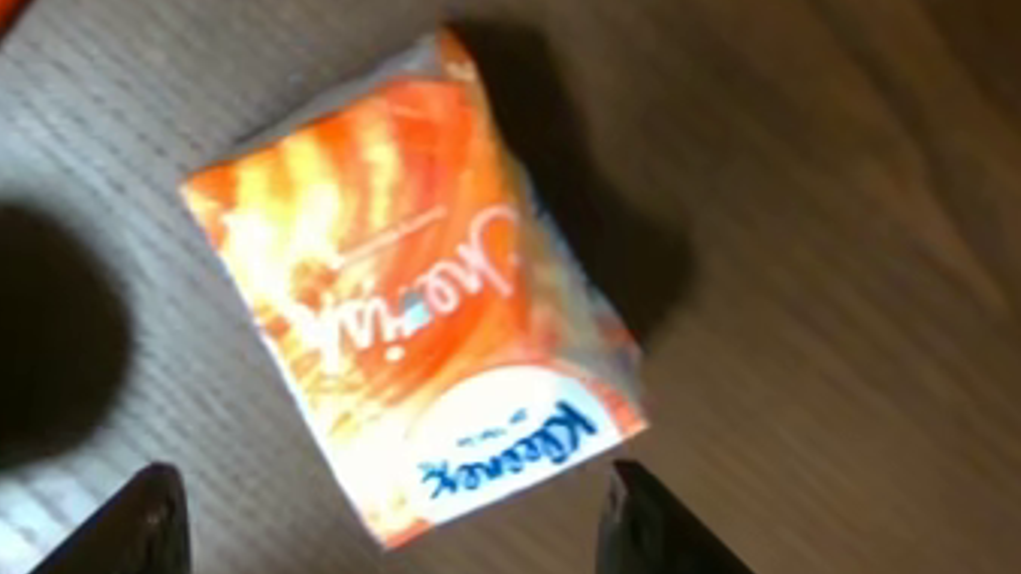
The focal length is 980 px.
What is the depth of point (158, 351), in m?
0.19
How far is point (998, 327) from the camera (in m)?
0.18
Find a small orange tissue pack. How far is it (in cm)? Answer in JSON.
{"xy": [412, 318], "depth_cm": 15.7}
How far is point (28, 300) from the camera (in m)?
0.19
